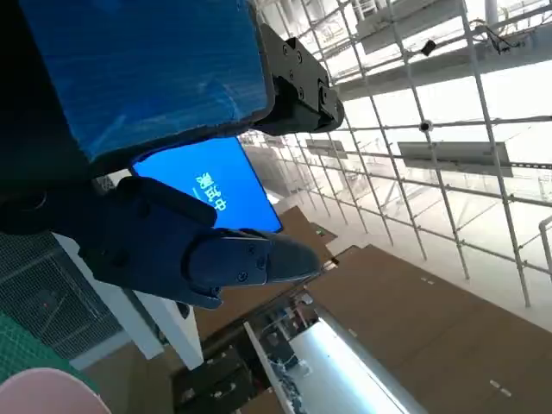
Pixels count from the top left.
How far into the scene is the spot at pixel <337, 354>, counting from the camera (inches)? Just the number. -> 125.8
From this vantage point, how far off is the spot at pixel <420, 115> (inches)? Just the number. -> 113.3
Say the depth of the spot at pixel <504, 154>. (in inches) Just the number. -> 95.7
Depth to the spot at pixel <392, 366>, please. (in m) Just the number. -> 2.409
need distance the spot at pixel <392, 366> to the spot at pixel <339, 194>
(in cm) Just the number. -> 284.2
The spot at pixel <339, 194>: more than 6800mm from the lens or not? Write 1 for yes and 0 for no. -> 0
